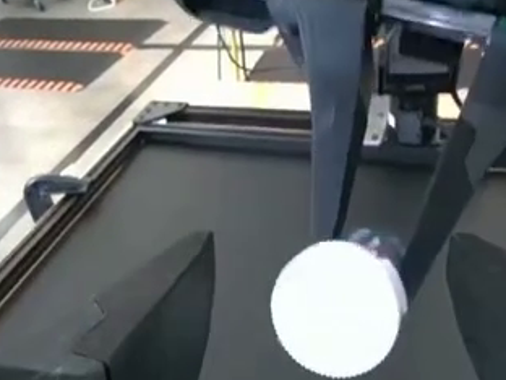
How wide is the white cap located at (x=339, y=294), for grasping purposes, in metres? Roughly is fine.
Something like 0.03 metres.
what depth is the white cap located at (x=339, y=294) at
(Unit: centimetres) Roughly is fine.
It's about 10 centimetres away.
